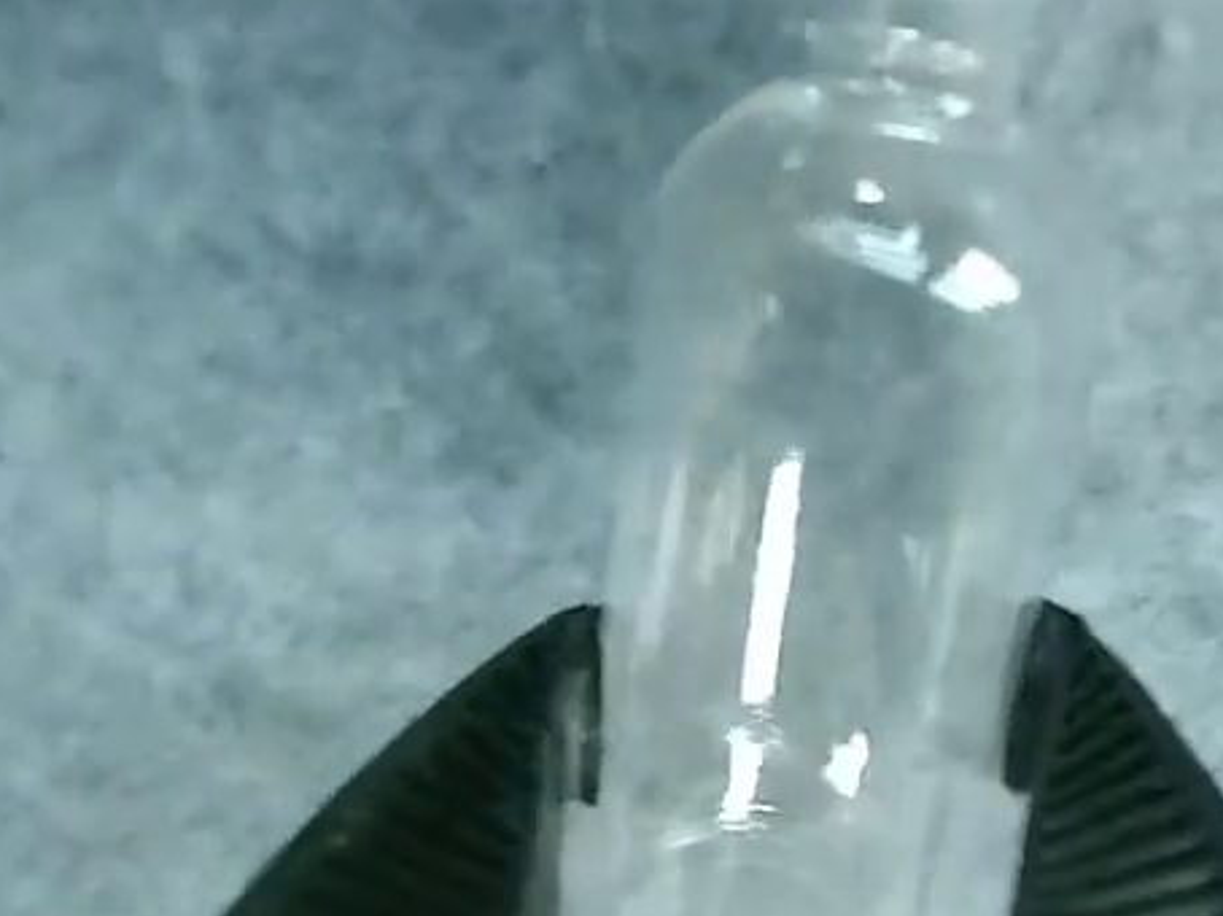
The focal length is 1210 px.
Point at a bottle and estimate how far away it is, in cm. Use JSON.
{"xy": [866, 324], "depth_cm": 12.4}
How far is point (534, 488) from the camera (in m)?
0.136
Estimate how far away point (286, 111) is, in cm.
12.1
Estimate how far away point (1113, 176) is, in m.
0.129
